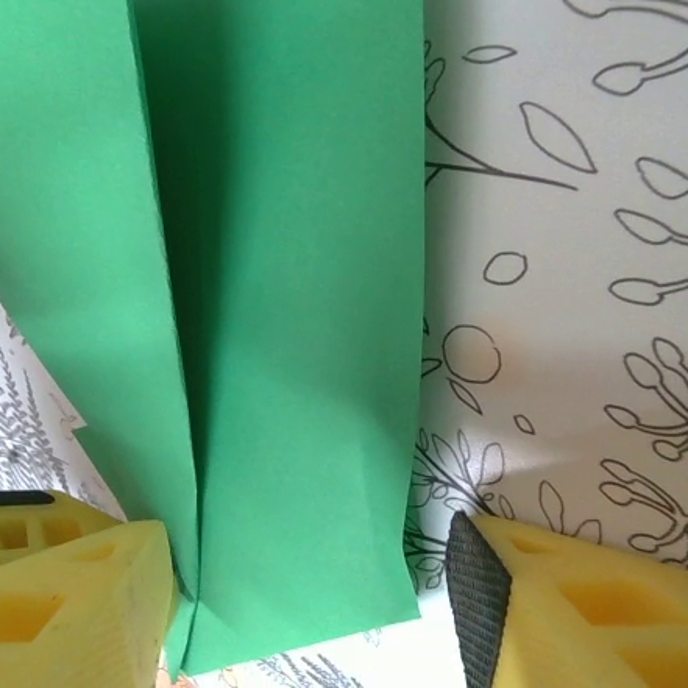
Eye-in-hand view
### Straight-line distance, gripper fingertips to the green paper @ (281, 49)? A rough figure will do.
72 millimeters

